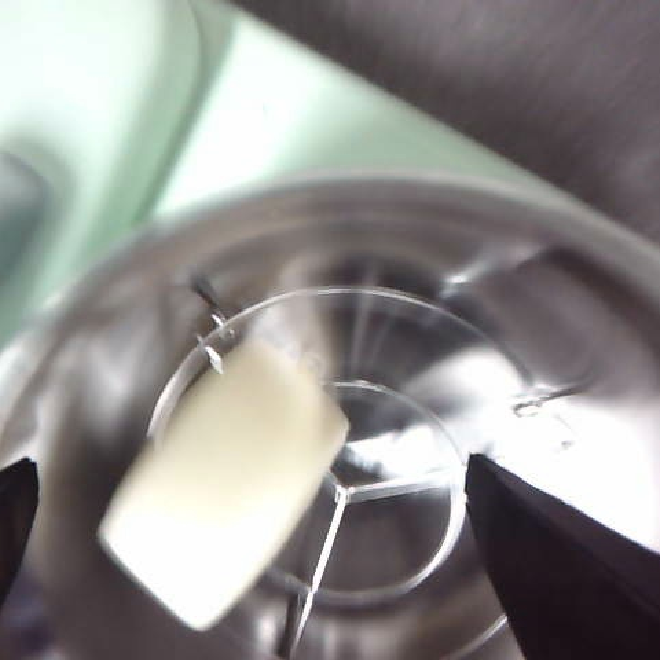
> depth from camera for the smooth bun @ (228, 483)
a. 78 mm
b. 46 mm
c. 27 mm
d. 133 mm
d. 133 mm
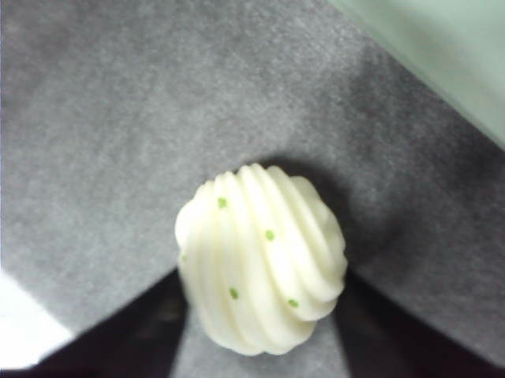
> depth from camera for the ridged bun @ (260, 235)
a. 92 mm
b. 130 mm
a. 92 mm
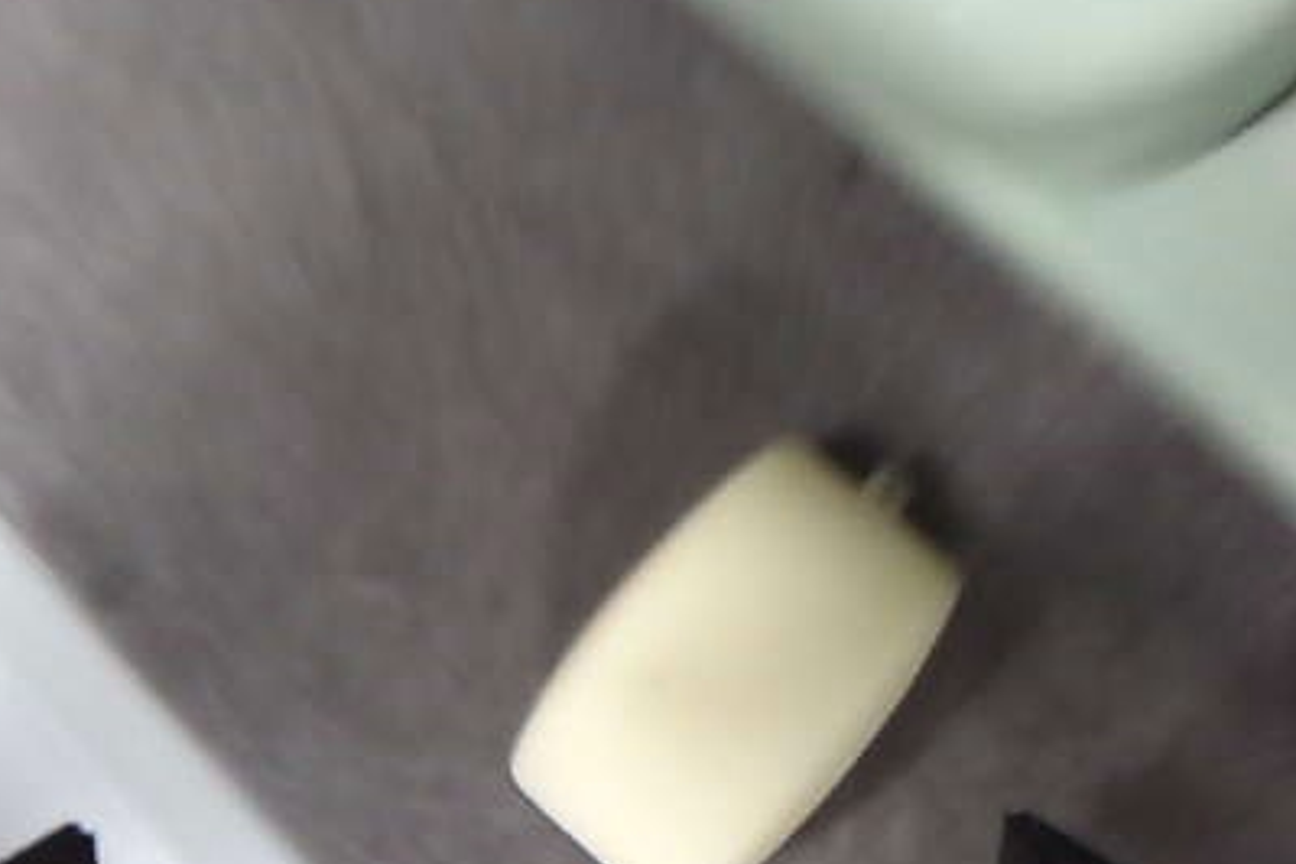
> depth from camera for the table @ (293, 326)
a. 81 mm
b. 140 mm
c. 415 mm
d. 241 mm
d. 241 mm
